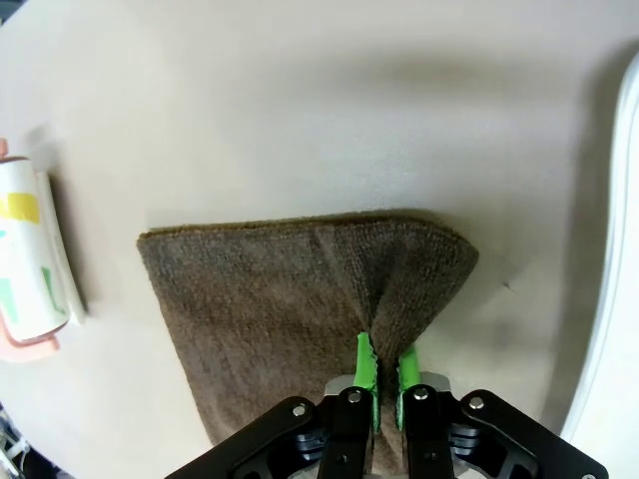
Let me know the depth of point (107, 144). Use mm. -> 167
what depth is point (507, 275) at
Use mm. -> 128
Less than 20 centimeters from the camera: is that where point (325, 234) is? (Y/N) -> Y
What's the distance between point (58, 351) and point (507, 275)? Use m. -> 0.334
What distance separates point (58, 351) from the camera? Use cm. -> 25.5
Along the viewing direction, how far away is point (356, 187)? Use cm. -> 13.7
